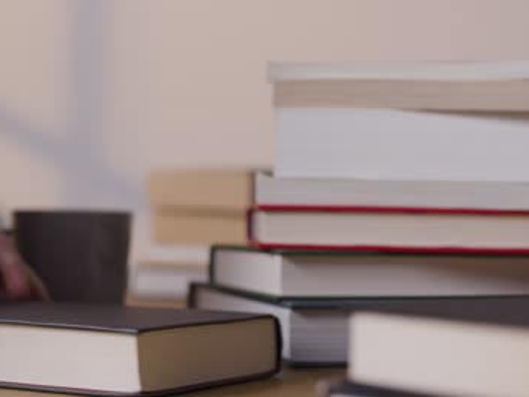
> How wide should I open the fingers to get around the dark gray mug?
~0.08 m
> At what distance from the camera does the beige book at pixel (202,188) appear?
~1.83 m
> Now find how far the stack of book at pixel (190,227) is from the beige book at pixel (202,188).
~0.05 m
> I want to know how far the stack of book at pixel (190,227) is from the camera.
~1.85 m
